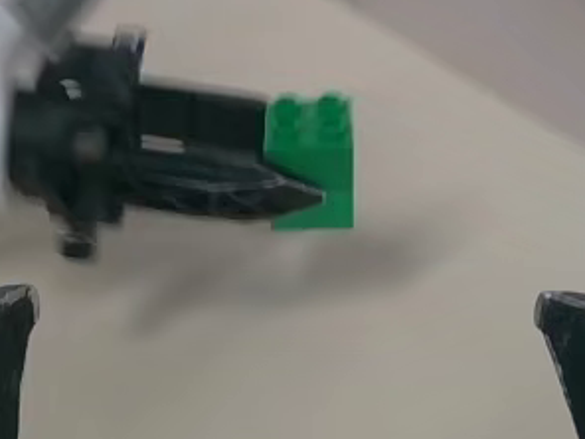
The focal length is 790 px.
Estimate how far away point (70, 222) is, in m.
0.28
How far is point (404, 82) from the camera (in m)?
0.42
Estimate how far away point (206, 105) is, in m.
0.29
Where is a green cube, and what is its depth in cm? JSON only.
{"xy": [313, 159], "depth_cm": 28.2}
